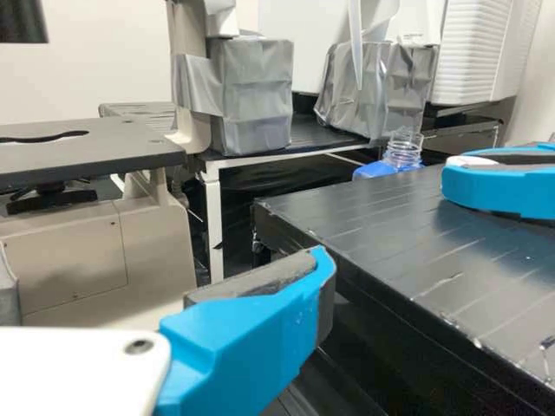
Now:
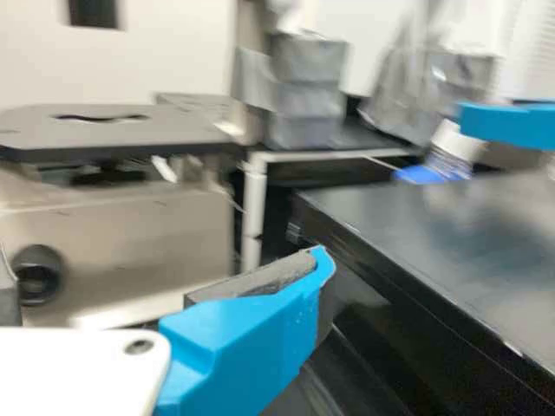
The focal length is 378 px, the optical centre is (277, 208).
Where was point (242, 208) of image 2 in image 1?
[201, 218]
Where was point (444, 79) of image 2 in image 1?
[387, 71]
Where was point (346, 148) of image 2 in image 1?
[300, 147]
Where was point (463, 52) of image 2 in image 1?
[403, 43]
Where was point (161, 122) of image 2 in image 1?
[104, 138]
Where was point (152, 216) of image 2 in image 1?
[104, 237]
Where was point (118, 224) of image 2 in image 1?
[68, 250]
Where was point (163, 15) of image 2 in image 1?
[98, 21]
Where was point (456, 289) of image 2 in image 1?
[417, 285]
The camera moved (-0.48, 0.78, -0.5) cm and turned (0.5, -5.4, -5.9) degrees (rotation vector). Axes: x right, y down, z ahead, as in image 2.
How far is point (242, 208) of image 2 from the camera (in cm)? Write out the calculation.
In image 1: (201, 218)
Lens distortion: small
Without the rotation = (201, 218) rotated by (-0.5, 5.4, 5.9) degrees = (237, 215)
Parallax in y = 215 - 208 = 7 px, too small to triangulate
Depth by eye ≈ 42.6 cm
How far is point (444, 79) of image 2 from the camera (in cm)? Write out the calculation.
In image 1: (387, 71)
Lens distortion: small
Without the rotation = (387, 71) rotated by (-0.5, 5.4, 5.9) degrees = (440, 84)
Parallax in y = 84 - 79 = 5 px, too small to triangulate
Depth by eye ≈ 43.7 cm
